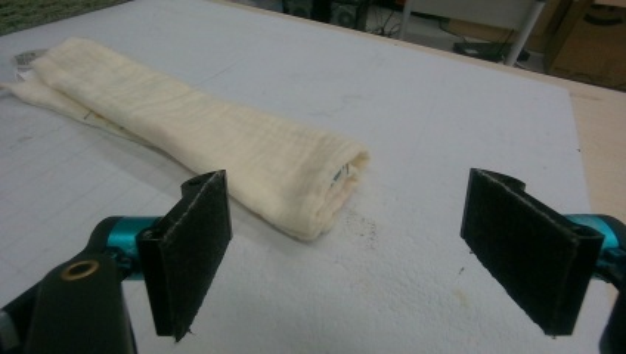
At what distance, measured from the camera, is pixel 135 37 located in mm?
381

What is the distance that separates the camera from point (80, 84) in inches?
10.19

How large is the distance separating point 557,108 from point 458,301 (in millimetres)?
262

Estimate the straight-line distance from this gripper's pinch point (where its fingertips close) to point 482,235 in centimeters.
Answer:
4.6

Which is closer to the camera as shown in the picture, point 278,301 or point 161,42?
point 278,301

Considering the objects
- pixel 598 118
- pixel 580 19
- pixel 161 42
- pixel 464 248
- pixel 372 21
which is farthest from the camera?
pixel 372 21

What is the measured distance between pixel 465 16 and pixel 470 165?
175.6 centimetres

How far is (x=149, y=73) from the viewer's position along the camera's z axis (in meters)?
0.279

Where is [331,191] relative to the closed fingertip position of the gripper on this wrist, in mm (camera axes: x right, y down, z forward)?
(1, 1, 64)

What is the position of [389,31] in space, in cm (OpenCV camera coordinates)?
(51.6, -97.8, 215.8)

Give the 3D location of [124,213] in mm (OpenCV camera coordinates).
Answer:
(-113, 22, 191)

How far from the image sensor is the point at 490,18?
1.609 metres

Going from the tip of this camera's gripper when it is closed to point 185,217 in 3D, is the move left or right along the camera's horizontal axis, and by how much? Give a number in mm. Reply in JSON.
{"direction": "left", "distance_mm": 38}

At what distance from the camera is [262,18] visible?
0.453 metres

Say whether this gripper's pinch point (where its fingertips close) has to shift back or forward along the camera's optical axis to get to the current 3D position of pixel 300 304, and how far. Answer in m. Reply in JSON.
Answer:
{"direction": "forward", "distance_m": 0.045}

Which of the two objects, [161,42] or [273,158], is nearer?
[273,158]

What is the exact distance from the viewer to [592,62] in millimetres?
1771

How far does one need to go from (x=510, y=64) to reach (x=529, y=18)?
9.15 inches

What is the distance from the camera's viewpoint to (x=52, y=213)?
188mm

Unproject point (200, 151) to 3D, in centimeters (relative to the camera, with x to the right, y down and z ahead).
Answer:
(-7.0, -1.6, 20.0)

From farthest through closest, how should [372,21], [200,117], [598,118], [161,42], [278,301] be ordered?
1. [372,21]
2. [161,42]
3. [598,118]
4. [200,117]
5. [278,301]

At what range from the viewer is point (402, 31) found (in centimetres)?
180.2

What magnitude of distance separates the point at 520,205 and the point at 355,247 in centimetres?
11.5

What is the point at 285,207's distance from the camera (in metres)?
0.180

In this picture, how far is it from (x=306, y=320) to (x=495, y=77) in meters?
0.341

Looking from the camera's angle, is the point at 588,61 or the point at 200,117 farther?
the point at 588,61

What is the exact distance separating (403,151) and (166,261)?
214mm
